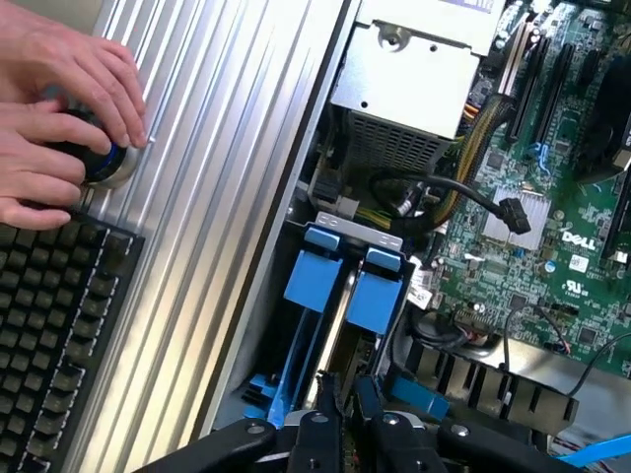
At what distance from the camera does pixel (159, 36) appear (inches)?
~15.3 in.
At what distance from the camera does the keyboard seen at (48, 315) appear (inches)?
~13.2 in.
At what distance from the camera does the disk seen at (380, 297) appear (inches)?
~7.5 in.
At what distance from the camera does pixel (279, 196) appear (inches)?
~7.3 in.
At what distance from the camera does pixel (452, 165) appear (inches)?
~12.3 in.
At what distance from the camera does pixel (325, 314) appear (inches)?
~8.3 in.
